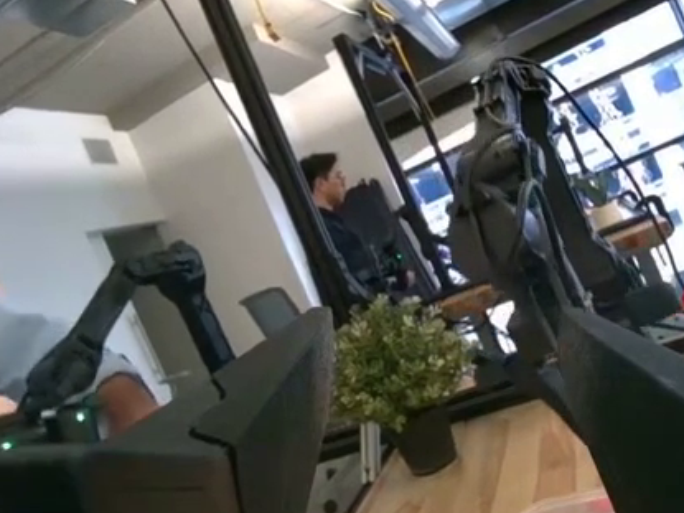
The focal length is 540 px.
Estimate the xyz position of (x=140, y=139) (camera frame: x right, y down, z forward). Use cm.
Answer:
(-159.1, -94.4, 449.3)

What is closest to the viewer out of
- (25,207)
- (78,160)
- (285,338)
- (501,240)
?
(285,338)

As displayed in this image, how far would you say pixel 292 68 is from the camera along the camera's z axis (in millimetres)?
4226

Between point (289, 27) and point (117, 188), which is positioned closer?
point (289, 27)

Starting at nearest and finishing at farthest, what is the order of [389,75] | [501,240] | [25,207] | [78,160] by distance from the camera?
[501,240] → [389,75] → [25,207] → [78,160]

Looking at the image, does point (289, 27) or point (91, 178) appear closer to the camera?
point (289, 27)

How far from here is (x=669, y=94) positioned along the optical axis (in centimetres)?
377.9

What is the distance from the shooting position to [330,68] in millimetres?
4276

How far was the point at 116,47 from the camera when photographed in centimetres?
361.8

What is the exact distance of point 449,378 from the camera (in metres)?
0.615

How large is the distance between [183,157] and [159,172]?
0.852 ft

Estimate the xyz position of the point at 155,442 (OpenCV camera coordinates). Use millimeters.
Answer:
(-19, 20, 60)

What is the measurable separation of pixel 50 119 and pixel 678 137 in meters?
4.639

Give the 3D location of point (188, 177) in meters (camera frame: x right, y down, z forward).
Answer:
(-1.174, -0.621, 4.339)

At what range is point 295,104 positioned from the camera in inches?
172.91

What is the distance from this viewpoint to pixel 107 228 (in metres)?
4.074

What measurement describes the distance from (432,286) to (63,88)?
3.116 metres

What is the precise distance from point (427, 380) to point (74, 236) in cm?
377.3

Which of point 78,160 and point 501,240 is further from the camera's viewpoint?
point 78,160

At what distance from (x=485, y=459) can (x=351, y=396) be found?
181mm

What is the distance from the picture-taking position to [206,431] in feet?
0.204

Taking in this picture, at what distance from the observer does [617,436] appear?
0.081m

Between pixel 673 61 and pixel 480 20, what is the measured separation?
1.534m
